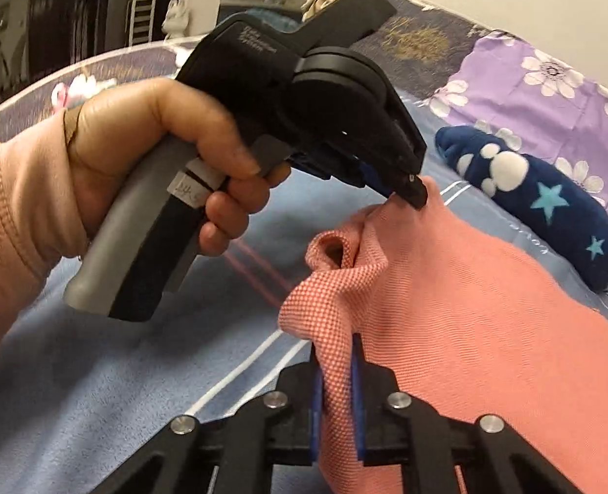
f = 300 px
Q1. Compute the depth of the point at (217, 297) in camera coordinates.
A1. Estimated at 16.9 cm.

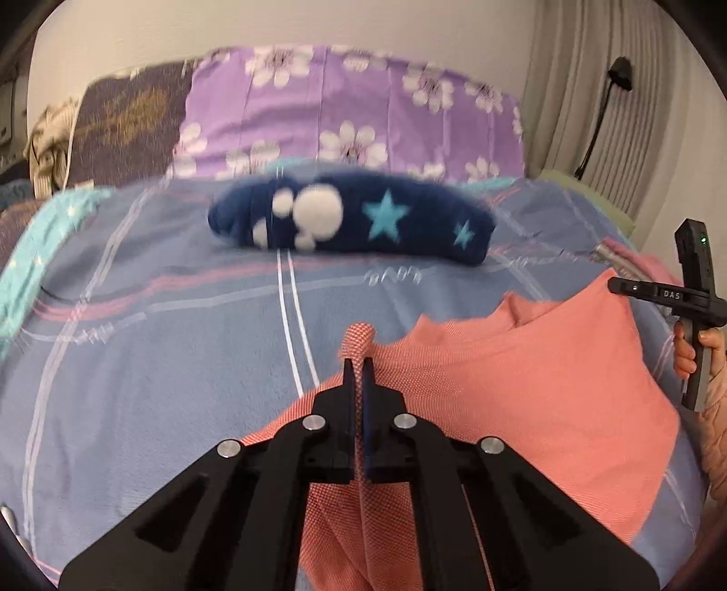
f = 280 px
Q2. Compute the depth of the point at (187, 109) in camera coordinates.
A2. Estimated at 64.1 cm.

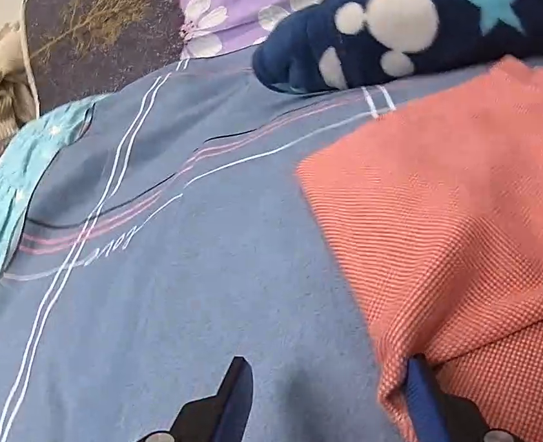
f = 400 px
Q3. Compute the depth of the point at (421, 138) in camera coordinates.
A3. Estimated at 19.8 cm.

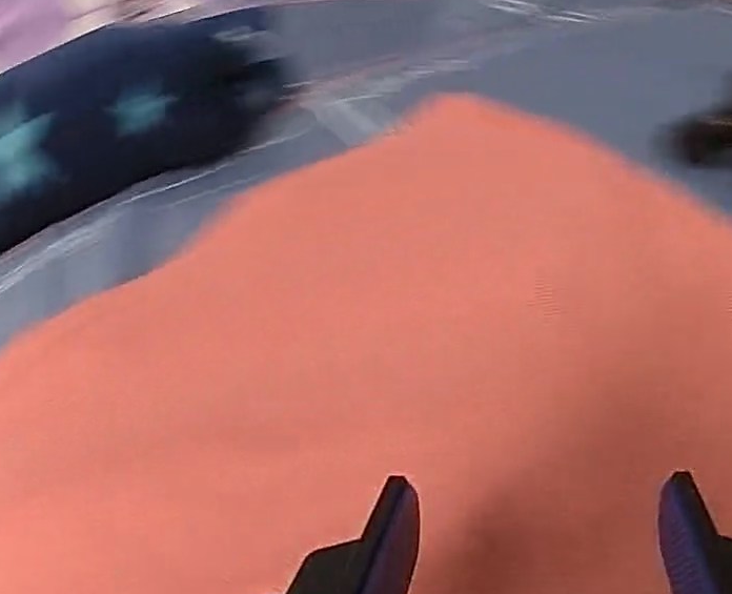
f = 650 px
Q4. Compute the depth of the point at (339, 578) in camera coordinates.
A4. Estimated at 8.6 cm.

